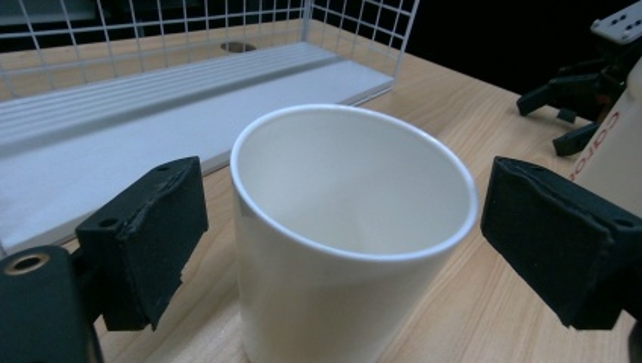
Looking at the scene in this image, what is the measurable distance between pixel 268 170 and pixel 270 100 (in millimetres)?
208

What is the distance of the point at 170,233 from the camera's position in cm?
7.5

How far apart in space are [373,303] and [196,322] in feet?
0.352

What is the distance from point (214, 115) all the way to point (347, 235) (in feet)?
0.587

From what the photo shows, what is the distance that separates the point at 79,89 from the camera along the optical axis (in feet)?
0.890

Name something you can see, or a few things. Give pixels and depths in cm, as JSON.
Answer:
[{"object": "white paper cup", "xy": [352, 242], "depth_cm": 15.1}]

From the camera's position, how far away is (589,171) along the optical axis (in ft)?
0.706

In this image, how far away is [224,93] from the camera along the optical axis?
0.311m

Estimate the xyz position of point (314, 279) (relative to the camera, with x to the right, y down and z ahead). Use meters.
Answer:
(-0.001, 0.024, 0.078)

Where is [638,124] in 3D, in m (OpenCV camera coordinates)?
(0.184, -0.032, 0.188)

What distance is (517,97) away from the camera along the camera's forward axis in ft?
1.612

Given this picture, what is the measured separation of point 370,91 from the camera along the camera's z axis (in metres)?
0.379

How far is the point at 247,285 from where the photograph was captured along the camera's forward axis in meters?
0.104

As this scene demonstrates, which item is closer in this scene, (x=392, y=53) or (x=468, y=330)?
(x=468, y=330)

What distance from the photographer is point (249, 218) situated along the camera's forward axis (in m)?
0.080

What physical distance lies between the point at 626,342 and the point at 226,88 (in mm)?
347

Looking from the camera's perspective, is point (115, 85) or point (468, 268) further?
point (115, 85)

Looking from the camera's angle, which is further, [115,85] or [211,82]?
[211,82]
